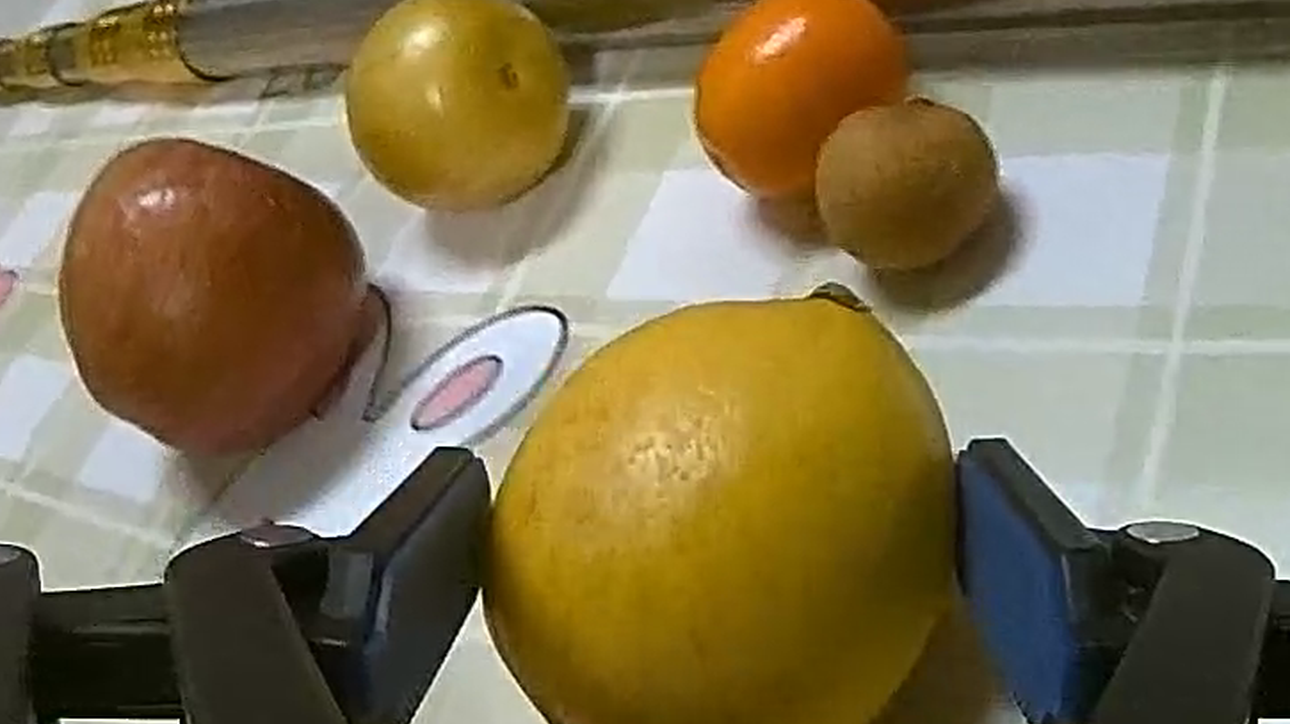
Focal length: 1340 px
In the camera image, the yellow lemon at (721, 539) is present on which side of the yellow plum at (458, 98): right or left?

right

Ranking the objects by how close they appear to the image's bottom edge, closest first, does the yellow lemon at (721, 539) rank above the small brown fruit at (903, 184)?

yes

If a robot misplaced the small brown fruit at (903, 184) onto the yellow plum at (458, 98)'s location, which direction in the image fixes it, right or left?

right

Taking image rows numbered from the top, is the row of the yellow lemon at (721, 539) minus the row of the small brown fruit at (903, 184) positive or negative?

positive

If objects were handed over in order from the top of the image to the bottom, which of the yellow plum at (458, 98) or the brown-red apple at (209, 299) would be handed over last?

the brown-red apple

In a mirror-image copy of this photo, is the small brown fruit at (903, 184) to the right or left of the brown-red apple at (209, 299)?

left

